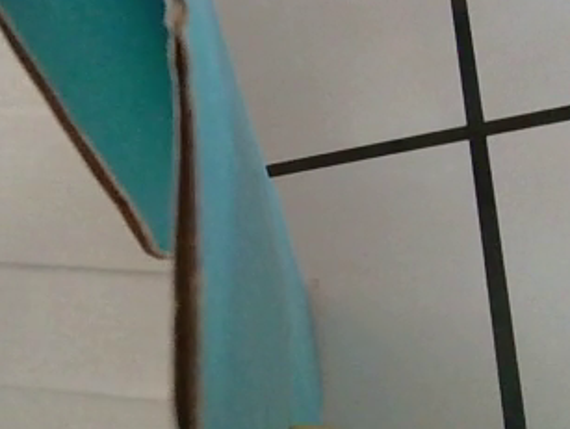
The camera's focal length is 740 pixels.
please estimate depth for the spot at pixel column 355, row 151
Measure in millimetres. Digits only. 180
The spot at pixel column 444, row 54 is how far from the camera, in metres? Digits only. 0.183
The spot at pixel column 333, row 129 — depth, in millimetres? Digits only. 186
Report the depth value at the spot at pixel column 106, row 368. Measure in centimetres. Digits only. 17.8
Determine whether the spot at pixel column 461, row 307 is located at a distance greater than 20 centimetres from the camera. no
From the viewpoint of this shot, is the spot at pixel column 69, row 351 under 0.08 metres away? no
